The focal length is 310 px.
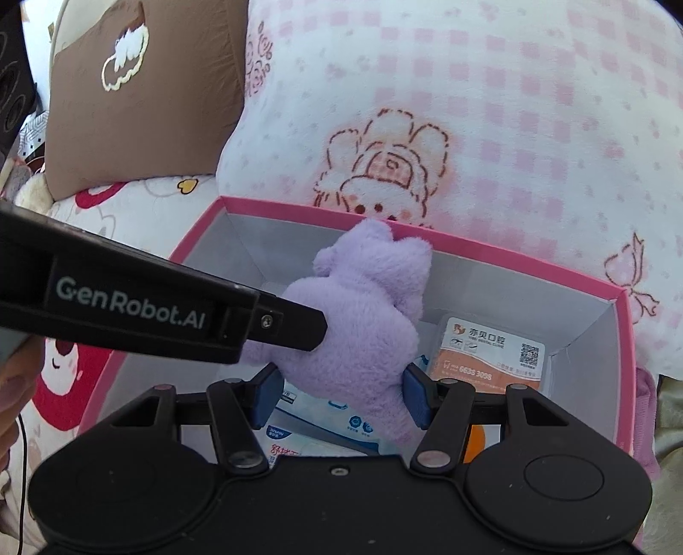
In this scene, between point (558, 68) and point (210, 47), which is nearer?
point (558, 68)

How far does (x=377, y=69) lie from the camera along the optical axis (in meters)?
0.191

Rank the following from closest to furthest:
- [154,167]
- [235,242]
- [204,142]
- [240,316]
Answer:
[240,316], [235,242], [204,142], [154,167]

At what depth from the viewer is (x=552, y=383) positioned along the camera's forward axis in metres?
0.206

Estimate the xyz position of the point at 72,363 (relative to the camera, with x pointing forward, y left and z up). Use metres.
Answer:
(0.284, 0.327, -0.083)

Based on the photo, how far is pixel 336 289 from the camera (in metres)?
0.140

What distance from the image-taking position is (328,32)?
189 millimetres

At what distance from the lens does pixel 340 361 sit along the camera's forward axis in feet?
0.408

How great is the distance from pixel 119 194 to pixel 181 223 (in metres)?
0.205

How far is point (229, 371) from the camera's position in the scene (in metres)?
0.255

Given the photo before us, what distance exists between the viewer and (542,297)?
170 millimetres

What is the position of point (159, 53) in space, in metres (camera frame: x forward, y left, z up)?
(0.250, 0.212, 0.288)

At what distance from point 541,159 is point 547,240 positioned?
0.059 metres

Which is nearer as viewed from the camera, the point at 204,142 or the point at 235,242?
the point at 235,242

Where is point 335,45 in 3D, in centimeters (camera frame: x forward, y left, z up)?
(19.2, 0.2, 19.6)

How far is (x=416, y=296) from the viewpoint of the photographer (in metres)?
0.153

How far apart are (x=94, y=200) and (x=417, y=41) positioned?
22.77 inches

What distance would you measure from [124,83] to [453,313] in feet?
1.602

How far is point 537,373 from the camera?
188 millimetres

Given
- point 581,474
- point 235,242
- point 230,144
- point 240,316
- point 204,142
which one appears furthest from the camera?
point 204,142

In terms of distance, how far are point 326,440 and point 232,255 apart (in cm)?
15.9

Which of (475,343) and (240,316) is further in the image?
(475,343)

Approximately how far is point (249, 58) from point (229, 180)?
0.434ft
